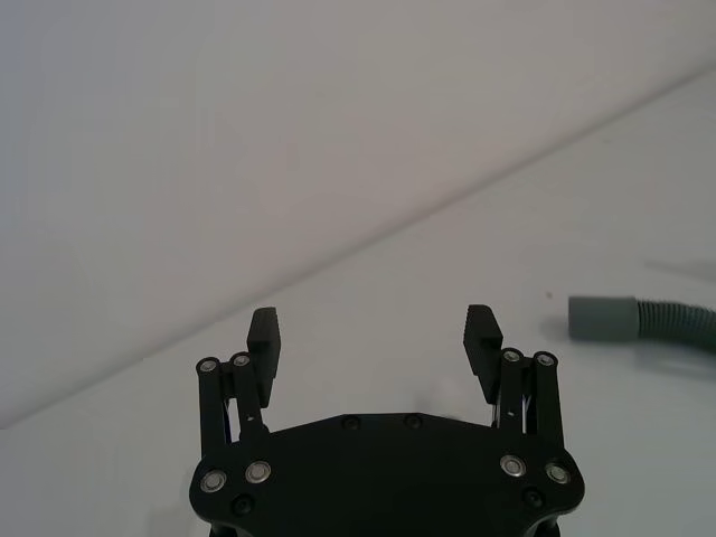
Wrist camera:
[request] Find the distance between pixel (682, 384) and the camera. (in inches) Just the number.
[reply] 9.7
[request] How much distance separates the camera from pixel (144, 187)? (in inches) Just the number.
[reply] 12.1
[request] Is pixel (291, 104) in excess of 8.4 inches from the lens? Write 1 for yes and 0 for no.
[reply] 1
[request] Estimate how far from the lens pixel (333, 205) is. (in inches) Just the number.
[reply] 16.0
[request] What's farther from the viewpoint: pixel (426, 199) or pixel (274, 63)?
[reply] pixel (426, 199)
